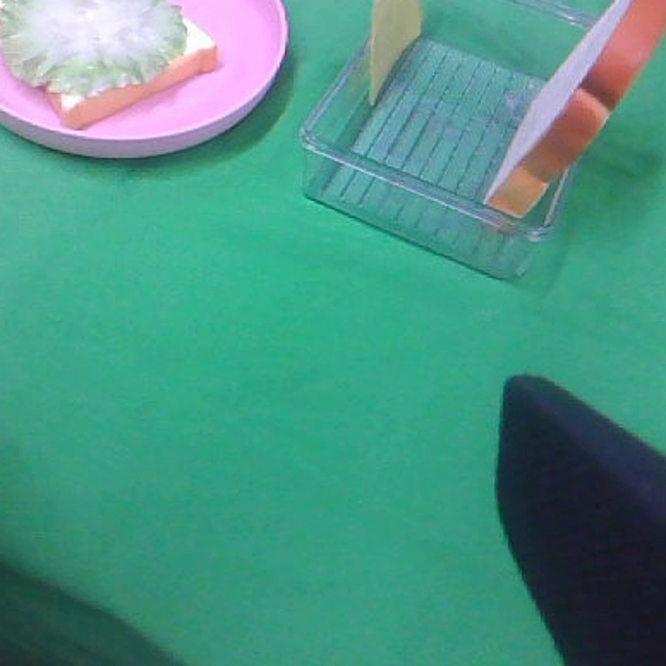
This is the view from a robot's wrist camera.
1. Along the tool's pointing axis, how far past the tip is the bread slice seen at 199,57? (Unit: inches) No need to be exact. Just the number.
17
